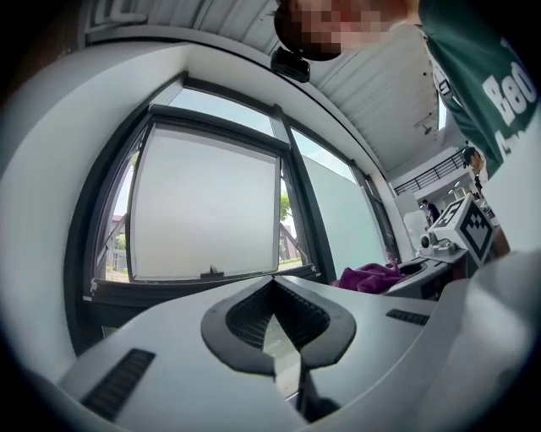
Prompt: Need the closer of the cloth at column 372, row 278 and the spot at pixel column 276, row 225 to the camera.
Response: It's the cloth at column 372, row 278.

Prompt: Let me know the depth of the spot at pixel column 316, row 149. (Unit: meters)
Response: It's about 1.342 m away.

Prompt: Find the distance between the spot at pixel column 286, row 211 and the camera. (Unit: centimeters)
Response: Around 77.9 cm.

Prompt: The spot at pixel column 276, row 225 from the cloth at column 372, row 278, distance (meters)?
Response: They're about 0.669 m apart.

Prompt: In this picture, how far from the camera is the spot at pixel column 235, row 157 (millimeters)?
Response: Depth: 706 mm.

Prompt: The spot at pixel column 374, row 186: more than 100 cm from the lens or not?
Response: yes

